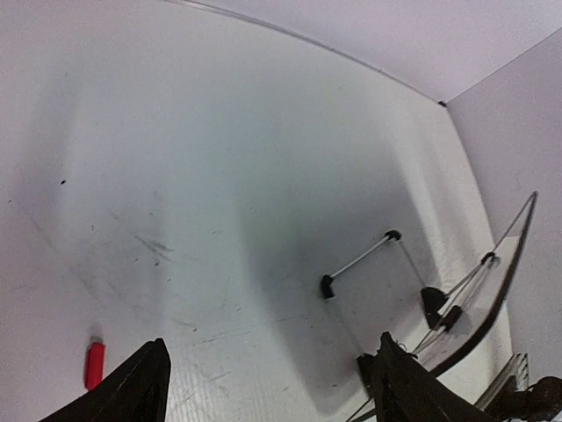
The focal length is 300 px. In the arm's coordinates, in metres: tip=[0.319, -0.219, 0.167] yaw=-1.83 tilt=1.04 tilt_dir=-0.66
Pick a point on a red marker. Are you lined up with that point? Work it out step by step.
Red marker: at (97, 353)
Where the gripper would land if it went straight down: (164, 345)
Offset right in the image ≈ -0.055 m
Offset up in the image ≈ -0.015 m
Image right, in the arm's axes = (cos(yaw), sin(yaw)) = (cos(-1.83), sin(-1.83)) = (-0.256, -0.967)
Image up, in the arm's axes = (-sin(yaw), cos(yaw)) = (0.967, -0.256)
Move = offset right * image right + offset up * image up = -0.055 * (-0.256, -0.967) + (-0.015) * (0.967, -0.256) = (0.000, 0.057) m
New position = tip + move = (0.319, -0.219) + (0.000, 0.057) = (0.319, -0.162) m
Distance to move = sqrt(0.000^2 + 0.057^2) = 0.057 m
Lined up (within 0.02 m)? 0.057 >= 0.02, so no
